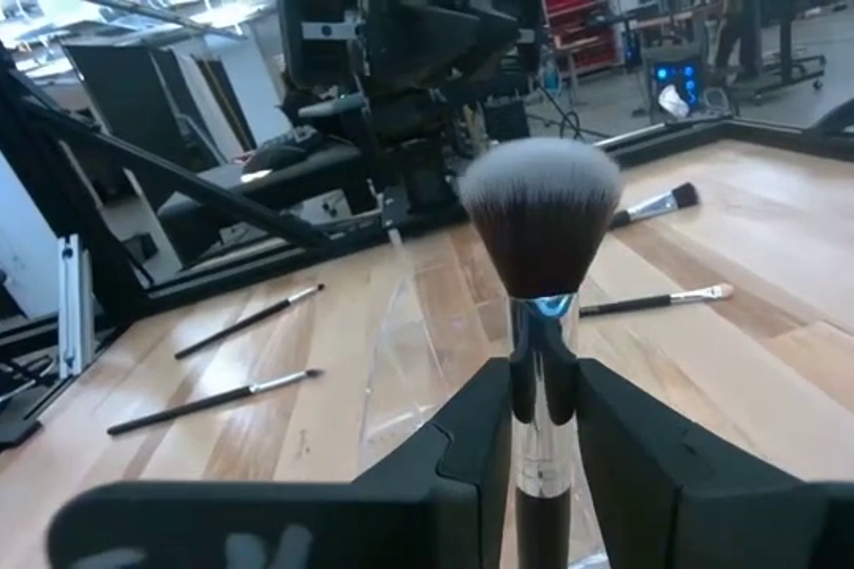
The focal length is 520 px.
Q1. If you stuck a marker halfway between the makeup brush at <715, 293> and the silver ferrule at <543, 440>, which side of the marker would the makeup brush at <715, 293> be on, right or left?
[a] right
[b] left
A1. a

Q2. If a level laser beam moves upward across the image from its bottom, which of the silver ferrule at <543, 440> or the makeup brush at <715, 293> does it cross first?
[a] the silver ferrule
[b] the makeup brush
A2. a

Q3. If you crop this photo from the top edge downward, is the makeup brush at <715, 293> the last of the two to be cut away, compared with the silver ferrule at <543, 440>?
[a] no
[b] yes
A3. a

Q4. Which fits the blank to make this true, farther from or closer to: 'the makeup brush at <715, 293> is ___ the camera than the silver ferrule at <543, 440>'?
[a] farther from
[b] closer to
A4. a

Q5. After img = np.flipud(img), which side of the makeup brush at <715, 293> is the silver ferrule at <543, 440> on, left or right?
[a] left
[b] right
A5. a

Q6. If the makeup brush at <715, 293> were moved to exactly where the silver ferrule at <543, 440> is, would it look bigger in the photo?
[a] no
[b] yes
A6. b

